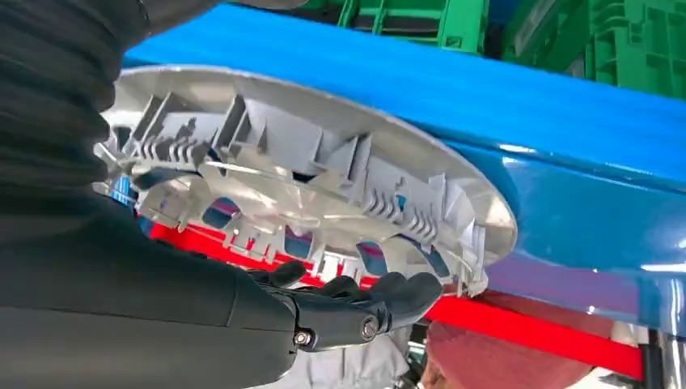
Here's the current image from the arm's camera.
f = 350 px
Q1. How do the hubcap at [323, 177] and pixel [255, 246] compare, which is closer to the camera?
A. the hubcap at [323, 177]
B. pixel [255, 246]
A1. A.

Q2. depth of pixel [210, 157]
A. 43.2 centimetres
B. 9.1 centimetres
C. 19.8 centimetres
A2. C.

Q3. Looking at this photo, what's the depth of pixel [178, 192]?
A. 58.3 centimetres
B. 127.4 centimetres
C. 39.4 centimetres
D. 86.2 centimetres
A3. C.

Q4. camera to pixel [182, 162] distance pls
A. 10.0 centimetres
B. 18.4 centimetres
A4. B.

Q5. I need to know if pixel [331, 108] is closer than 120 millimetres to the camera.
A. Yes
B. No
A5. B.

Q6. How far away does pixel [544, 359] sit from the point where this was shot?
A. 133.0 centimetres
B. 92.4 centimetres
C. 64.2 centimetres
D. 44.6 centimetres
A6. C.

